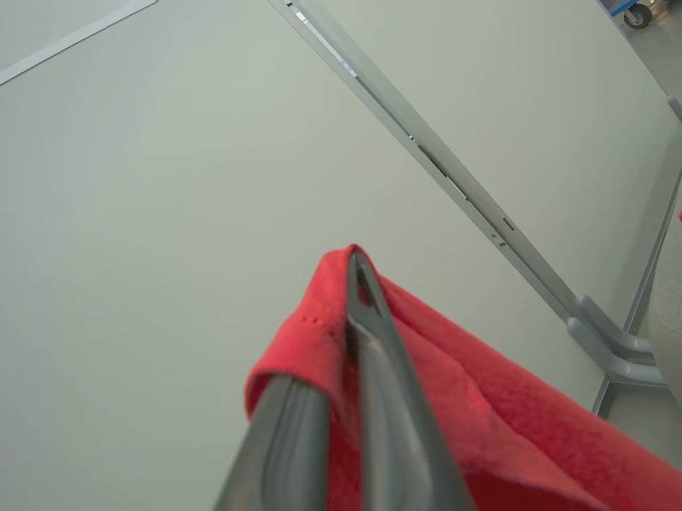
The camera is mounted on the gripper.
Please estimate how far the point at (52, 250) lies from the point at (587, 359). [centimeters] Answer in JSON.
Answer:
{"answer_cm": 93.6}
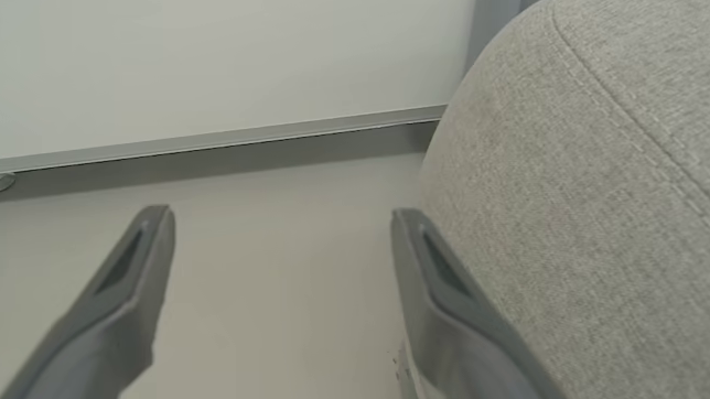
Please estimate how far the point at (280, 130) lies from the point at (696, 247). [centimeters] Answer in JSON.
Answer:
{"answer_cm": 42.6}
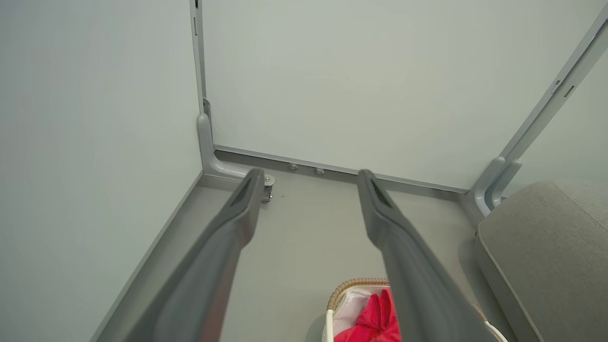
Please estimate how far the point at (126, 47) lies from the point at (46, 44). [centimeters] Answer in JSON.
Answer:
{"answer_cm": 10.2}
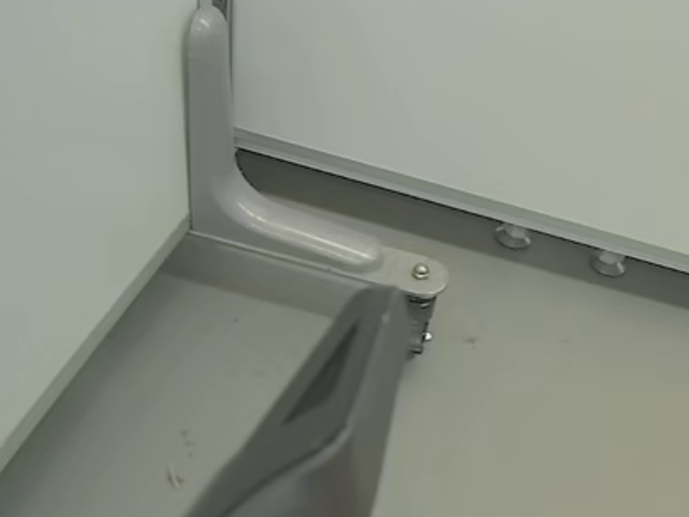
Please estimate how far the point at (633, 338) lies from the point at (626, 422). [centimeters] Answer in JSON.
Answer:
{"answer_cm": 9.8}
